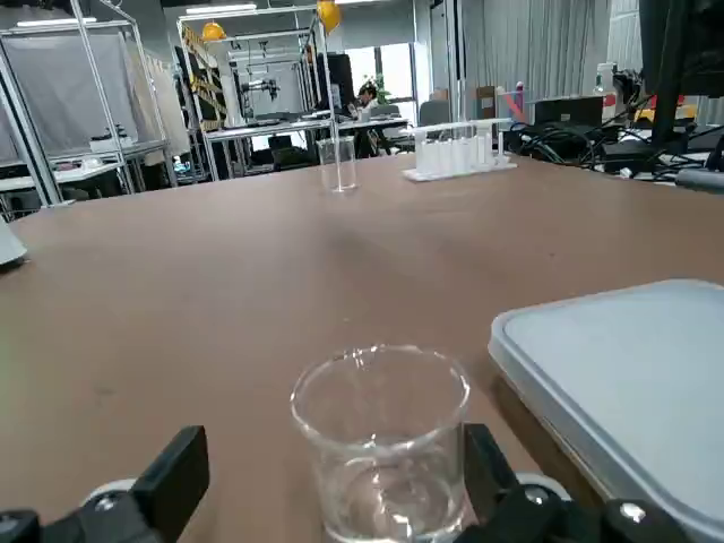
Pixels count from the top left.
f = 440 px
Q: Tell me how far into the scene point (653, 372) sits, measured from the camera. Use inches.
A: 7.5 in
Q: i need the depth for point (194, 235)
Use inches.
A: 26.2 in
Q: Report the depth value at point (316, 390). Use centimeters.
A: 16.3 cm
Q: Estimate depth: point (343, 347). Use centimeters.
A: 31.1 cm
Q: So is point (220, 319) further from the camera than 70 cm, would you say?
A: no
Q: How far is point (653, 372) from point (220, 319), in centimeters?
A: 31.1 cm
